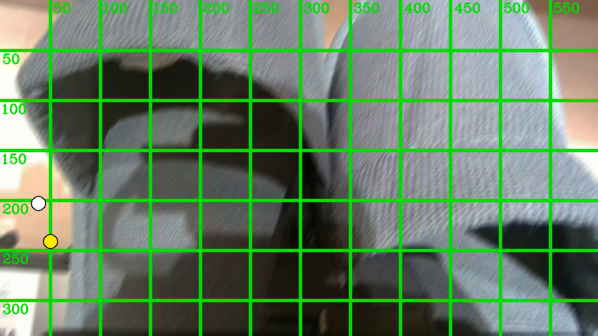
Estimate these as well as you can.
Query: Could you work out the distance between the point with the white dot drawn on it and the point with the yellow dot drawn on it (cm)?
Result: Around 7.3 cm, point to point.
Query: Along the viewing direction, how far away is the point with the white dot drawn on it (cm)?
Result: I'd say 57.8 cm.
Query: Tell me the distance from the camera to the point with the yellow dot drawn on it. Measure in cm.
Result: Maybe 57.2 cm.
